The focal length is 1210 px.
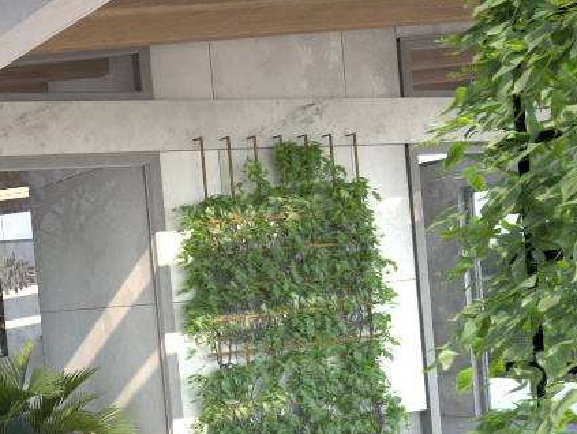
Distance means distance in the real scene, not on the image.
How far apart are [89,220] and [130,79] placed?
949 mm

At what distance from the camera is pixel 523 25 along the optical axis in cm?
217

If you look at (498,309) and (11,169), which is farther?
(11,169)

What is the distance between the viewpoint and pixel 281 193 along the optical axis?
8.01 meters

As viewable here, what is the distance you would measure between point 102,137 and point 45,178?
0.45 metres

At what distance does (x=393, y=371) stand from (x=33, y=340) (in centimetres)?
271

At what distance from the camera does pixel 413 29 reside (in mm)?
8999

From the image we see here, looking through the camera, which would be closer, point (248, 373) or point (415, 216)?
point (248, 373)

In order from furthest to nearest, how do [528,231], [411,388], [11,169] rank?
[411,388] > [11,169] > [528,231]

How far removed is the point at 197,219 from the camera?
7712mm

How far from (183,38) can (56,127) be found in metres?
0.93

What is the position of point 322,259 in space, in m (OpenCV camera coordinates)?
(0.22, 0.29, 8.13)

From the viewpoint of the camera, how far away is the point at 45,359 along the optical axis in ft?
23.7

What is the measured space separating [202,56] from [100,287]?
1680 millimetres

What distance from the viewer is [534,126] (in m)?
2.28

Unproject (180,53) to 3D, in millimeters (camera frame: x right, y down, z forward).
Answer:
(-702, -1048, 7923)

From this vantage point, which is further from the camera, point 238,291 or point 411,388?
point 411,388

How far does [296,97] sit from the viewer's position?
8.38 m

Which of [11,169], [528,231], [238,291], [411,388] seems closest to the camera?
[528,231]

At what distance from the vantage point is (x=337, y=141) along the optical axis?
8.49 metres

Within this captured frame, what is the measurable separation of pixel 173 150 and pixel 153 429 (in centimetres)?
179

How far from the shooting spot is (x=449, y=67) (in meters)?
9.16

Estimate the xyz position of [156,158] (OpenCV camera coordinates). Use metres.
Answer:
(-0.84, -0.37, 7.73)
